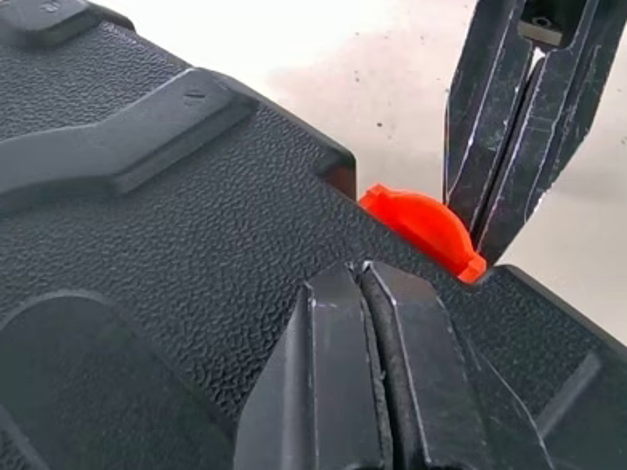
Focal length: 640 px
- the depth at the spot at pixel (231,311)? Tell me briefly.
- Depth: 103 mm.
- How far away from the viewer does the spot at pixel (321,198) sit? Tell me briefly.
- The spot at pixel (321,198) sits about 123 mm away.
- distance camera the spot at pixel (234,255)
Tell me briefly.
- Somewhere near 111 mm.
